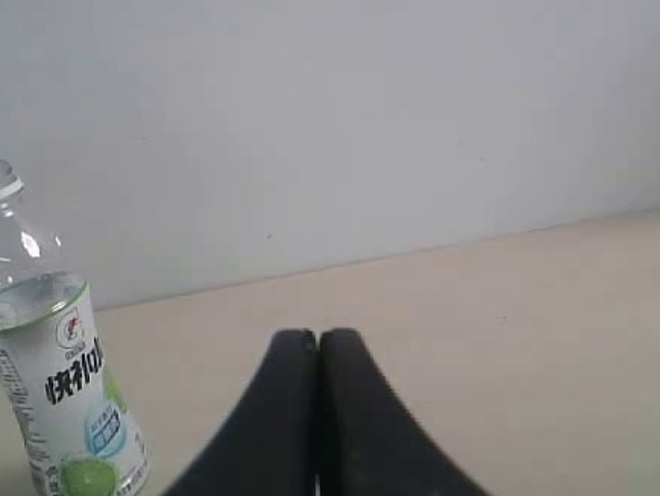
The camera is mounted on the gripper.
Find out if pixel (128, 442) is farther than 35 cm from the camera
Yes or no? yes
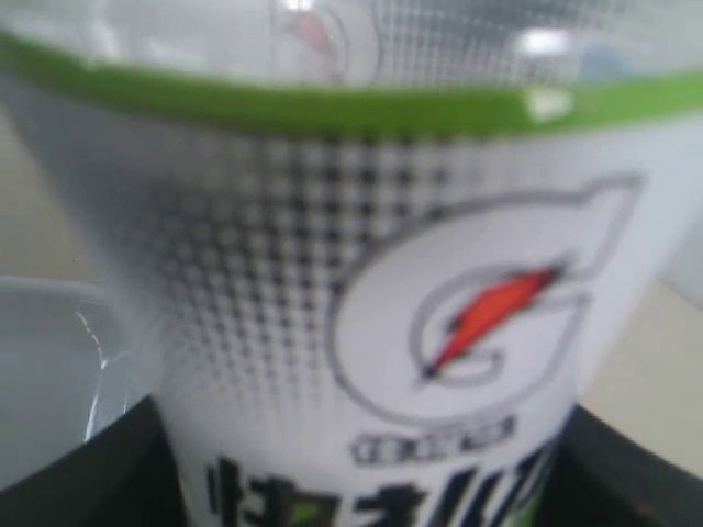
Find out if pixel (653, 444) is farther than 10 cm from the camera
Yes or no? yes
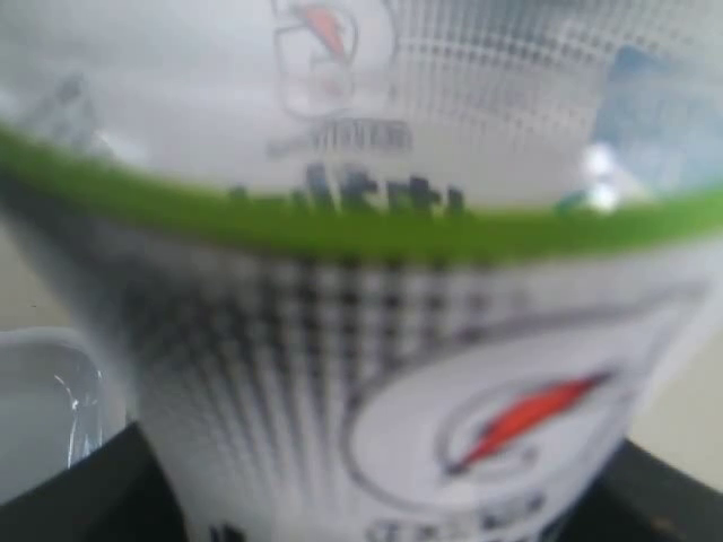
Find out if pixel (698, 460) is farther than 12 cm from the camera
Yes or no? yes
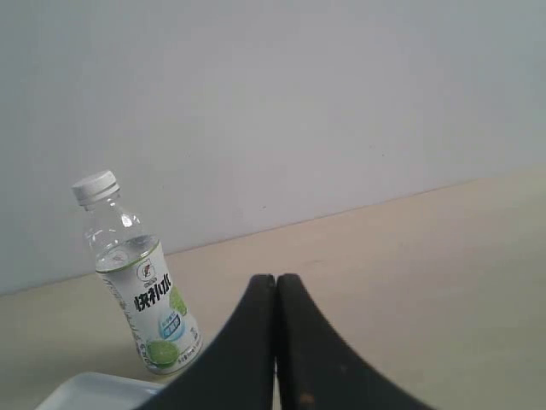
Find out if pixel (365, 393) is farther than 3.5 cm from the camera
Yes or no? yes
